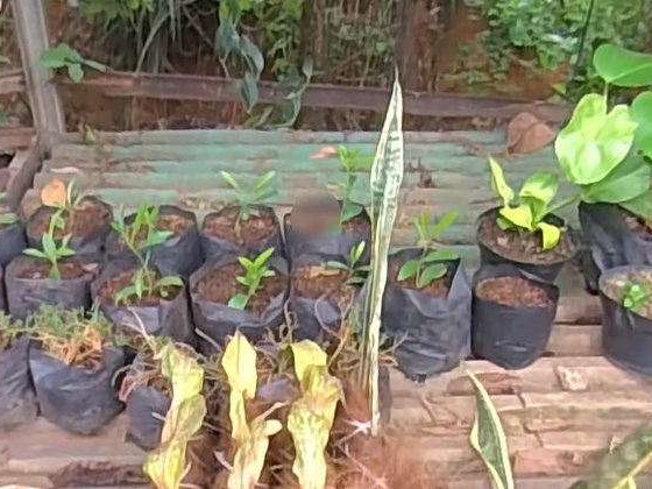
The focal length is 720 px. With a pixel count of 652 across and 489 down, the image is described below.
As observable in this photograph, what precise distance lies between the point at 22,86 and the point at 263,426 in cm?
133.7

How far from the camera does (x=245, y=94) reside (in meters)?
1.275

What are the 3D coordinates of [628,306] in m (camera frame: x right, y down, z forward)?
(0.439, 0.091, 1.070)

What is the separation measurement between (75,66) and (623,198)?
1237 mm

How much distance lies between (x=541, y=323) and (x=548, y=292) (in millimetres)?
53

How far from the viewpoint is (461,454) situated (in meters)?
1.021

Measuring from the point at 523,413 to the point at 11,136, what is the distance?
4.675 feet

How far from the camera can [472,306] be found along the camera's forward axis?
1127 mm

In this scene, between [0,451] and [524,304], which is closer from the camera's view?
[0,451]

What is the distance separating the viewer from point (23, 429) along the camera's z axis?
1025 mm

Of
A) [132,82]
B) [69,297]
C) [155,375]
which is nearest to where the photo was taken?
[155,375]

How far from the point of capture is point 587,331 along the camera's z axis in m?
1.233

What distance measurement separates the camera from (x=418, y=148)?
1890mm

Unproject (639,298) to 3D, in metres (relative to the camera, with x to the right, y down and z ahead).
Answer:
(0.454, 0.079, 1.068)

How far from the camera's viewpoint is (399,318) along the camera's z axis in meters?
1.097

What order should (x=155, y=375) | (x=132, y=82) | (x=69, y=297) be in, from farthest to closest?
(x=132, y=82) > (x=69, y=297) > (x=155, y=375)

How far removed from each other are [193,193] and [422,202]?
0.508 meters

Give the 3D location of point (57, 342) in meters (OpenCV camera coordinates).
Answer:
(-0.381, 0.140, 1.014)

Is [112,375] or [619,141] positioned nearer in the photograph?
[112,375]

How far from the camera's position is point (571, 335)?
1.241 metres

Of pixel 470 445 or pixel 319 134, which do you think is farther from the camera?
pixel 319 134

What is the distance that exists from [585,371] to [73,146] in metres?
1.322

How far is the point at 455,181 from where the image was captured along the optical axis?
1700 millimetres
